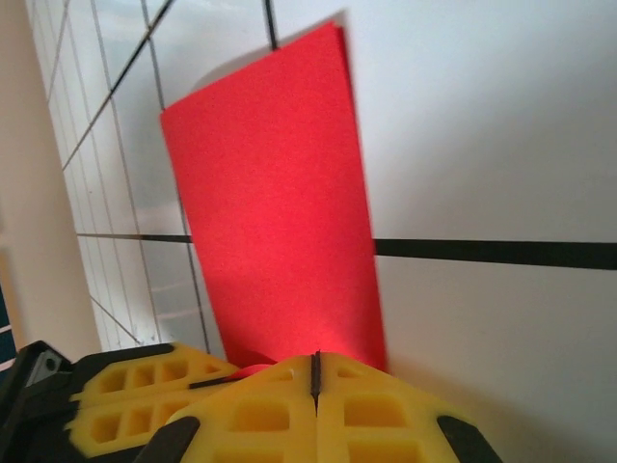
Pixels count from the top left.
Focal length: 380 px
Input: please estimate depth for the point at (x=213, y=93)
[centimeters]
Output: approximately 12.9 centimeters
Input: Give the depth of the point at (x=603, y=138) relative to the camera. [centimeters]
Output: approximately 5.2 centimeters
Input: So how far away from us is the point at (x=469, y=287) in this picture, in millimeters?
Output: approximately 72 millimeters
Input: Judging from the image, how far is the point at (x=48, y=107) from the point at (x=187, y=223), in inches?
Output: approximately 21.7 inches
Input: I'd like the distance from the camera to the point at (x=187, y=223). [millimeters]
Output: approximately 187 millimeters
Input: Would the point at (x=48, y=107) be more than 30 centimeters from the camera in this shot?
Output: yes
